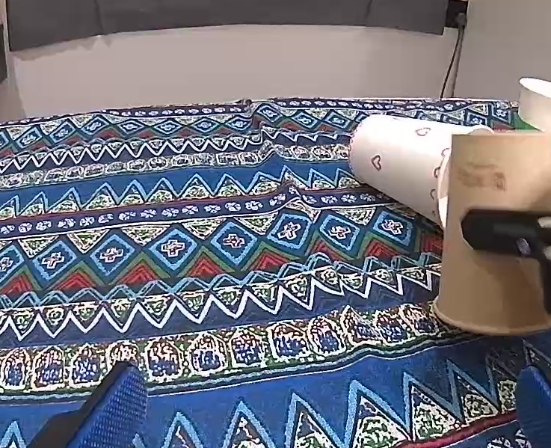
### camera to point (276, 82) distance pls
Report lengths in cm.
115.4

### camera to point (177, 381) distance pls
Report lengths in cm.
18.4

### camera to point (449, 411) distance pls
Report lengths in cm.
17.0

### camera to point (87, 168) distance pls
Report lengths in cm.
35.5

